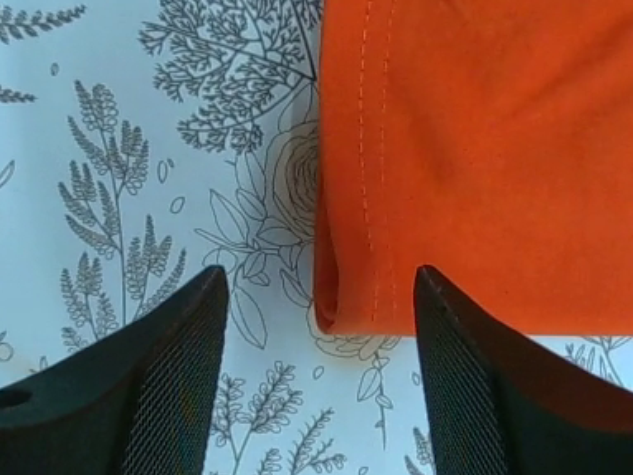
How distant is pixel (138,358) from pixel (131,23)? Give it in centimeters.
11 centimeters
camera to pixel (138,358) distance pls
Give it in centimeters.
9 centimeters
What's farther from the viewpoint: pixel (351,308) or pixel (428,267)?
pixel (351,308)
